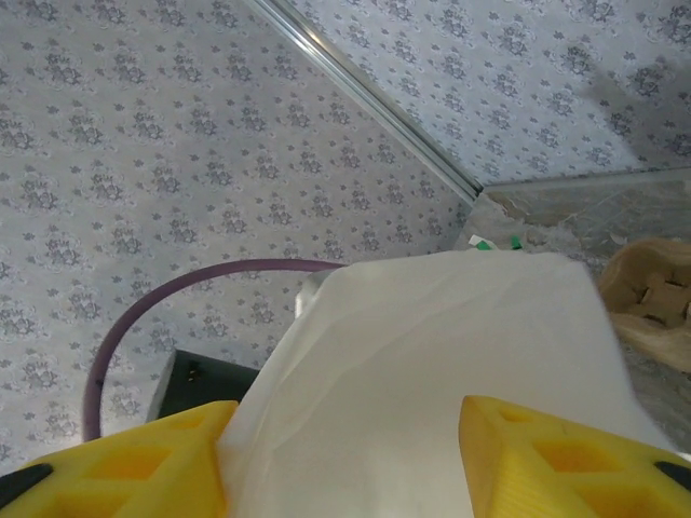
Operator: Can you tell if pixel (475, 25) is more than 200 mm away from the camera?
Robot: Yes.
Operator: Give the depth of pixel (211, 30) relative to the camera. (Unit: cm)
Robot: Its depth is about 69.6 cm.
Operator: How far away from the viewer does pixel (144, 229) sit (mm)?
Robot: It's about 671 mm away.
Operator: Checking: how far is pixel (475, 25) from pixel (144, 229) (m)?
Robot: Around 0.581 m.
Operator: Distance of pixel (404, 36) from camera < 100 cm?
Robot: Yes.
